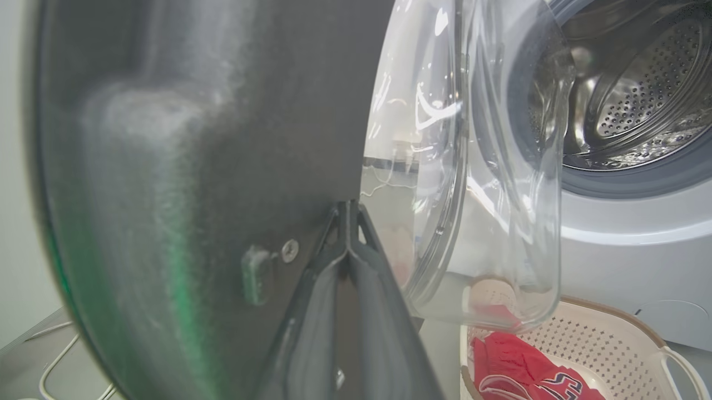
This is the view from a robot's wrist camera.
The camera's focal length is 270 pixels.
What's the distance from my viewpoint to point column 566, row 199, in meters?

The camera is 0.464 m from point column 566, row 199.

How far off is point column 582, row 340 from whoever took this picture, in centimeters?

Maybe 47.9 cm.

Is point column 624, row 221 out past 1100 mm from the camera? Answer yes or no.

No

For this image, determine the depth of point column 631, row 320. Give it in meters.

0.420 m or so.

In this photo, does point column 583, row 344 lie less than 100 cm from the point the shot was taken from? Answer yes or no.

Yes

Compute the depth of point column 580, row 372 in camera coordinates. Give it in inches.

About 19.2 in.

